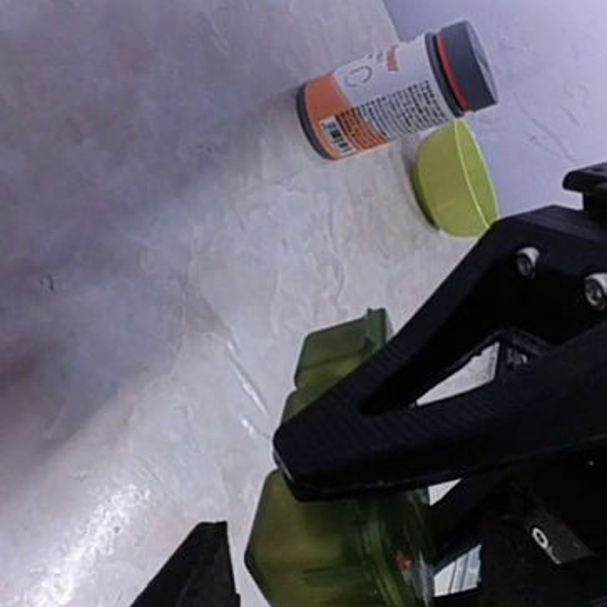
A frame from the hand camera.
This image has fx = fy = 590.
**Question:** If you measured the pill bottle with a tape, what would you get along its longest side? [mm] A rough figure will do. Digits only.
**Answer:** 110

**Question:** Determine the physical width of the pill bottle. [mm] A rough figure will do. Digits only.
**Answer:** 49

